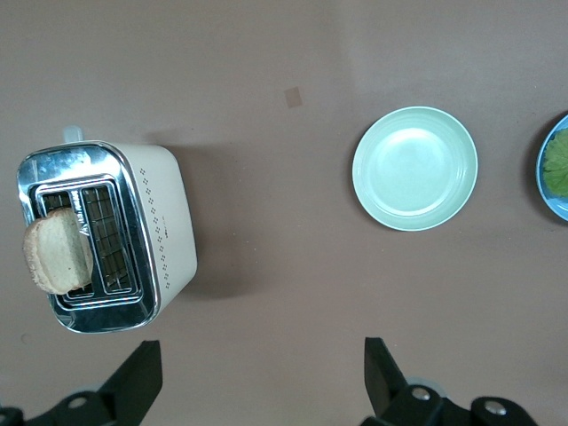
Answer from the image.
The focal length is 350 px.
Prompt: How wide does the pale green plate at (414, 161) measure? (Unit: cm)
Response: ~19.8 cm

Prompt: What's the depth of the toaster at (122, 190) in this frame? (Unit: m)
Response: ~0.416 m

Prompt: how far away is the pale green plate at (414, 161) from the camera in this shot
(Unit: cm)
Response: ~56.3 cm

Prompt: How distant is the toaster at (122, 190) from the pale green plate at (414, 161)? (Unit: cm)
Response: ~43.8 cm

